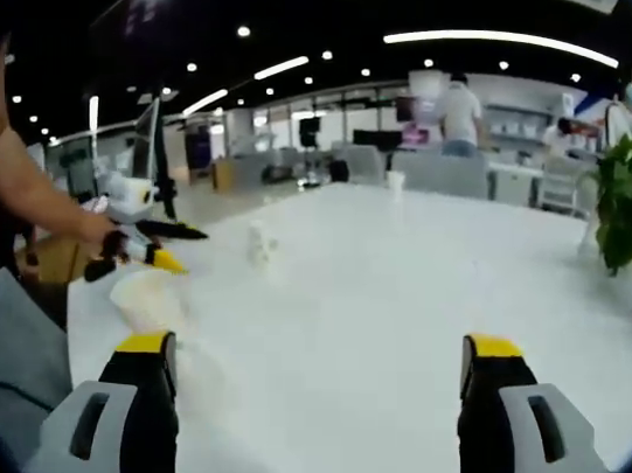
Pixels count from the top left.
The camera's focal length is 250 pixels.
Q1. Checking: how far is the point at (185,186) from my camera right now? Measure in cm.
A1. ~561.3 cm

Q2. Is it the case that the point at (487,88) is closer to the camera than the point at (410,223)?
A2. no

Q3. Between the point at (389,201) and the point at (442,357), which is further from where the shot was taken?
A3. the point at (389,201)

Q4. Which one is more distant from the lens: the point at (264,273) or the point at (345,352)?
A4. the point at (264,273)

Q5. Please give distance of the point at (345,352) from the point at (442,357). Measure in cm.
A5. ~11.1 cm

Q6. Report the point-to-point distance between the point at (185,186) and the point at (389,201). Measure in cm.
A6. ~608.1 cm

